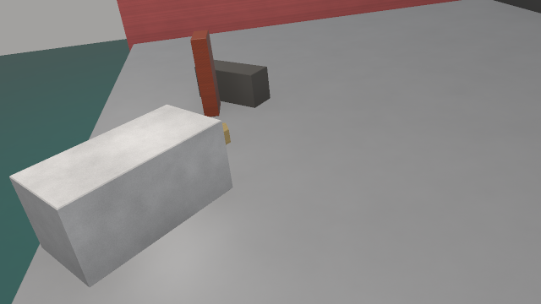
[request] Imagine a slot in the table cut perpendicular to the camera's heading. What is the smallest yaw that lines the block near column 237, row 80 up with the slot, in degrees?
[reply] 35°
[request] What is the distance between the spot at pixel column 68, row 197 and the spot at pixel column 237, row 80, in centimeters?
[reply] 32.2cm
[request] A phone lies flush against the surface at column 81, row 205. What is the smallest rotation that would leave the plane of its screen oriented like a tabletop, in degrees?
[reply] 90°
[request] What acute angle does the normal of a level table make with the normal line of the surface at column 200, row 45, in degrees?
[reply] 90°
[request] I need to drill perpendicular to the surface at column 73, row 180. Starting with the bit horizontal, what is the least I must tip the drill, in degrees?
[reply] 90°
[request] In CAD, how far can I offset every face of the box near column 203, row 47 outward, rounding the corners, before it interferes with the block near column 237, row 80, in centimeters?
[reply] 0.8cm
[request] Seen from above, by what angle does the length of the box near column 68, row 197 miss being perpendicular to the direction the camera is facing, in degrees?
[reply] 50°
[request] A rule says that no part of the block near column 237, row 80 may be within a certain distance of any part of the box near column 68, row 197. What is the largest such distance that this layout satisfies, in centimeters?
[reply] 15.8cm
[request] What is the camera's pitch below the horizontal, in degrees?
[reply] 29°
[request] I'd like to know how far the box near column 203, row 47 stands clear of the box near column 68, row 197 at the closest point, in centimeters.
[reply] 12.3cm
